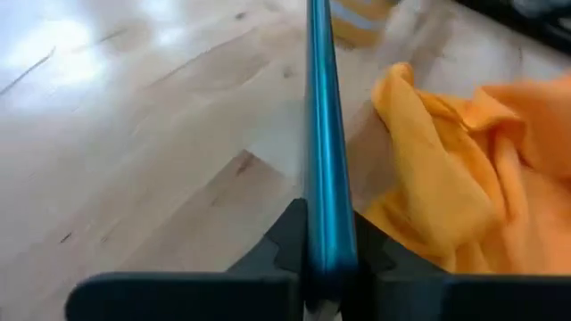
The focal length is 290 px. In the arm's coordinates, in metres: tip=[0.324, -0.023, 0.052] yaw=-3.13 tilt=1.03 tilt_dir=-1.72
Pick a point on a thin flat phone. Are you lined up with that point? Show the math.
Thin flat phone: at (323, 134)
Where the gripper would land if it went straight down: (274, 271)
Error right in the picture ~ -0.009 m (as if seen from straight overhead; perspective puts the point's pixel right of the landing spot)
Error up in the picture ~ 0.005 m
Picture right, in the arm's axes = (cos(yaw), sin(yaw)) = (cos(-3.13), sin(-3.13)) = (-1.000, -0.012)
Picture up, in the arm's axes = (-sin(yaw), cos(yaw)) = (0.012, -1.000)
Move = error right * picture right + error up * picture up = -0.009 * (-1.000, -0.012) + 0.005 * (0.012, -1.000) = (0.009, -0.005) m
Goal = tip + move = (0.324, -0.023) + (0.009, -0.005) = (0.333, -0.028) m
Length of the move = sqrt(0.009**2 + (-0.005)**2) = 0.010 m
Lined up (within 0.02 m)? 0.010 < 0.02, so yes
